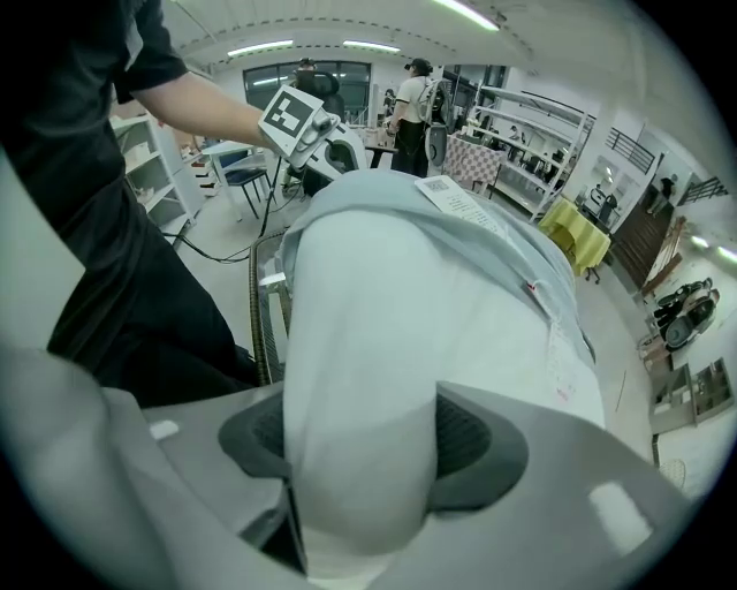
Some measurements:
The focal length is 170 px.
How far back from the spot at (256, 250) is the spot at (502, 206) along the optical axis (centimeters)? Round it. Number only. 186
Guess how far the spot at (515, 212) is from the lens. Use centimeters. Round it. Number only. 214
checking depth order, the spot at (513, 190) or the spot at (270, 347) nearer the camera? spot at (270, 347)
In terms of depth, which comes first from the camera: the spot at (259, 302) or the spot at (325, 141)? spot at (325, 141)
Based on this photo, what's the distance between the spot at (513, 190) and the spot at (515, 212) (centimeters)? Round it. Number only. 78
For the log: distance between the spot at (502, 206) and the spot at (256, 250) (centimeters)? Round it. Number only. 333
